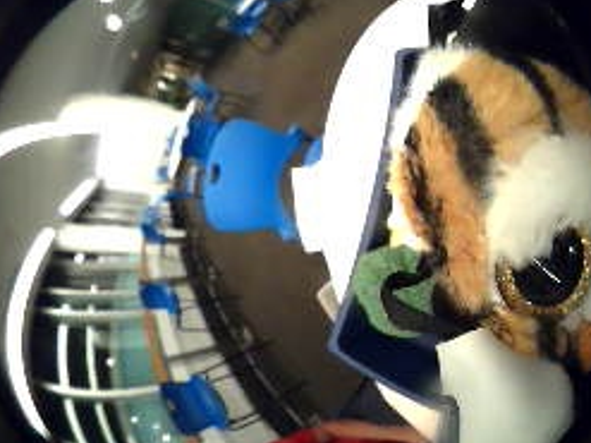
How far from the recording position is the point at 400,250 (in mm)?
185

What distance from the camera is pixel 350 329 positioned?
0.769 ft

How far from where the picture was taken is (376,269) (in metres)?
0.187

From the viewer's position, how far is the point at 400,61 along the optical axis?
17.5 centimetres

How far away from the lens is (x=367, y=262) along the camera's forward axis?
0.641 feet

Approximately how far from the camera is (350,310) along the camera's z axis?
8.69 inches
